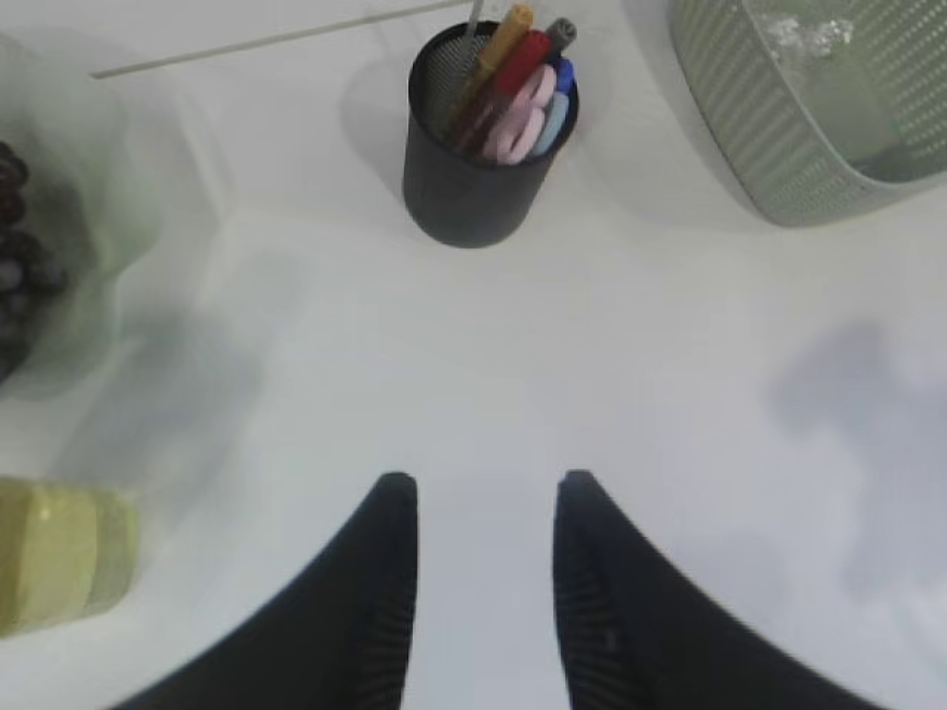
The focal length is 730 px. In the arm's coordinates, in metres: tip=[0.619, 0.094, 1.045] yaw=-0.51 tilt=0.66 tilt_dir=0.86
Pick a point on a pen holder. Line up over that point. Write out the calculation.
Pen holder: pixel (474, 178)
Going straight down, the gripper lands at: (399, 532)
Gap right in the picture ≈ 0.024 m
Gap up in the picture ≈ 0.161 m
Picture right, in the arm's axes = (cos(yaw), sin(yaw)) = (cos(-0.51), sin(-0.51)) = (0.873, -0.488)
Picture up, in the arm's axes = (-sin(yaw), cos(yaw)) = (0.488, 0.873)
Move = gap right × picture right + gap up × picture up = 0.024 × (0.873, -0.488) + 0.161 × (0.488, 0.873) = (0.100, 0.129) m
New position = tip + move = (0.619, 0.094) + (0.100, 0.129) = (0.719, 0.223) m
Distance to move = √(0.100² + 0.129²) = 0.163 m
Lined up to begin with (within 0.02 m)? 0.163 ≥ 0.02, so no
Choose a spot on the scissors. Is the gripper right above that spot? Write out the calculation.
Scissors: pixel (520, 122)
Going straight down, the gripper lands at: (399, 532)
Gap right in the picture ≈ 0.045 m
Gap up in the picture ≈ 0.187 m
Picture right, in the arm's axes = (cos(yaw), sin(yaw)) = (cos(-0.51), sin(-0.51)) = (0.873, -0.488)
Picture up, in the arm's axes = (-sin(yaw), cos(yaw)) = (0.488, 0.873)
Move = gap right × picture right + gap up × picture up = 0.045 × (0.873, -0.488) + 0.187 × (0.488, 0.873) = (0.131, 0.141) m
New position = tip + move = (0.619, 0.094) + (0.131, 0.141) = (0.750, 0.235) m
Distance to move = √(0.131² + 0.141²) = 0.192 m
Lined up (within 0.02 m)? 0.192 ≥ 0.02, so no
